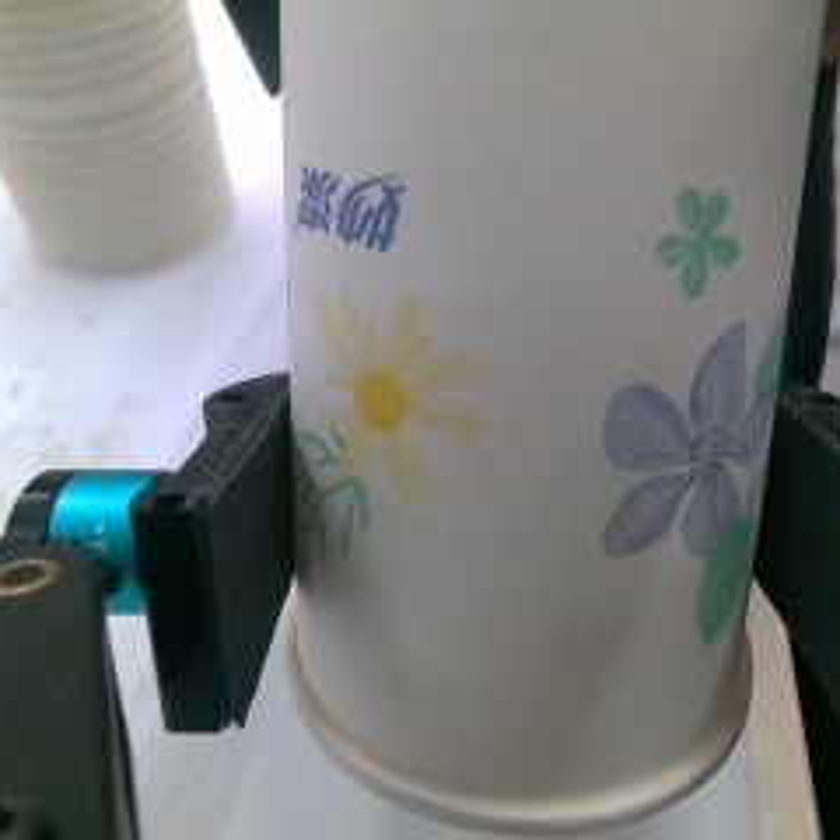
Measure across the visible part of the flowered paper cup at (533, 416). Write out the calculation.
Physical size ≈ 4.5 cm
Edge pixels: (292, 416), (771, 416)
Apparent size = 771 - 292 = 479 px
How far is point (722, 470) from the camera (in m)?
0.066
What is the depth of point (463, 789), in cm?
7.2
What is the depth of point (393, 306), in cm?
6.2
